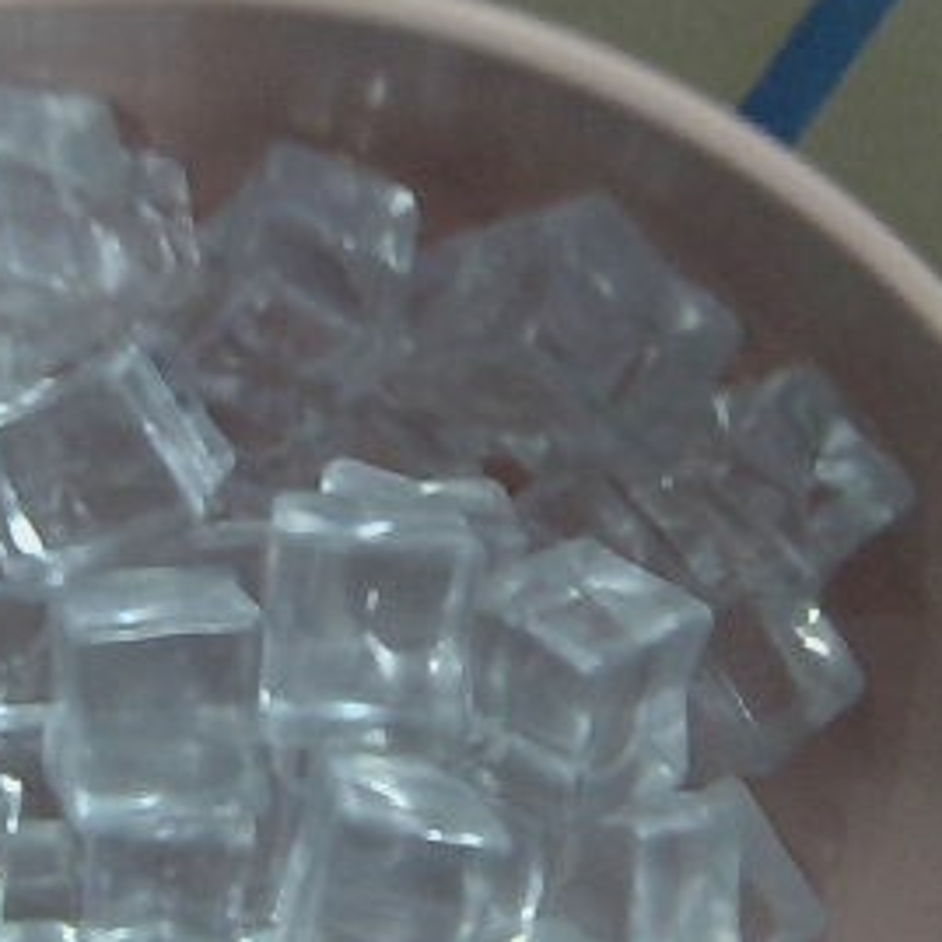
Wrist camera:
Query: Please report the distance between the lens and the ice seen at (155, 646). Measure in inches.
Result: Somewhere near 7 in.
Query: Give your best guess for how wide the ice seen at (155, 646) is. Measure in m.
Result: My estimate is 0.02 m.
